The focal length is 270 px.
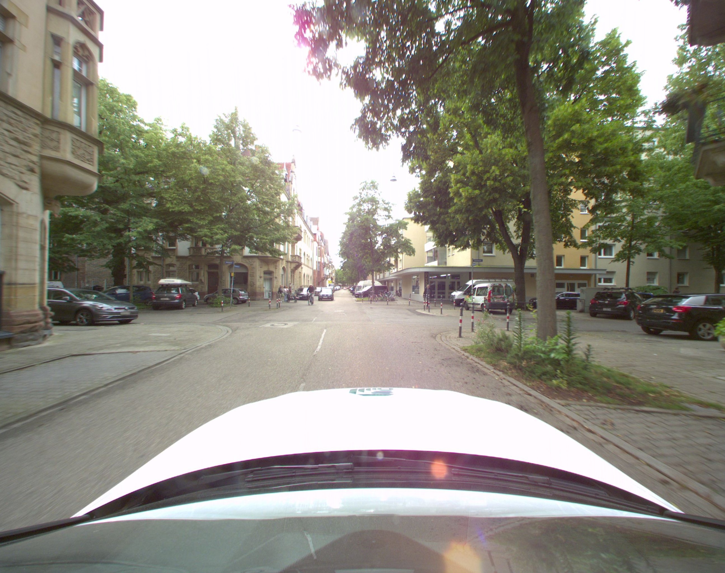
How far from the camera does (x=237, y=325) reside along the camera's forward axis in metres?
10.6

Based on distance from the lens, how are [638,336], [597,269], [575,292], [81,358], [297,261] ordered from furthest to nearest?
1. [297,261]
2. [597,269]
3. [575,292]
4. [638,336]
5. [81,358]

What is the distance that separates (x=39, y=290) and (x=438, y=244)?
17.2m

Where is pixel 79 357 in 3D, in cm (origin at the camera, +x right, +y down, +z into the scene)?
(-598, 149, 562)

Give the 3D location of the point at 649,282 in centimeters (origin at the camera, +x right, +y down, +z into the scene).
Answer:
(2911, -24, 2797)

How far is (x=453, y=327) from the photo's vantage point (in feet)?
34.8

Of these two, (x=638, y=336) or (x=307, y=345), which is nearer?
(x=307, y=345)

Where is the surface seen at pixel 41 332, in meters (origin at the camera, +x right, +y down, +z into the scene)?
(-7.72, 1.10, 6.42)

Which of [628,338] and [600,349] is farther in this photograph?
[628,338]

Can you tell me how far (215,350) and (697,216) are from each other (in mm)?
22574

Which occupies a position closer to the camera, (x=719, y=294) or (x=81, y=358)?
(x=81, y=358)

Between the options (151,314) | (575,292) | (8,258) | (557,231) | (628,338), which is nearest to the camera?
(8,258)

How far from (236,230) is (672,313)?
2506cm

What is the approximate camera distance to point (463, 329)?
10105 millimetres

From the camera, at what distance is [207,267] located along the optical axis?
28773 millimetres

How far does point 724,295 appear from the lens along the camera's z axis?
27.9ft

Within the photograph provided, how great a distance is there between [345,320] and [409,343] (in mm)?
5159

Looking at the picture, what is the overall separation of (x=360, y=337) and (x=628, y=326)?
1190 cm

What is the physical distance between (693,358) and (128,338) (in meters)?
13.5

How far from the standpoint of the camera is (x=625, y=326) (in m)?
11.6

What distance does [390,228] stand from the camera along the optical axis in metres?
29.3

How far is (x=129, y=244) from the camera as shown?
55.1 feet

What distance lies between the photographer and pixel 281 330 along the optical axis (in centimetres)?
943
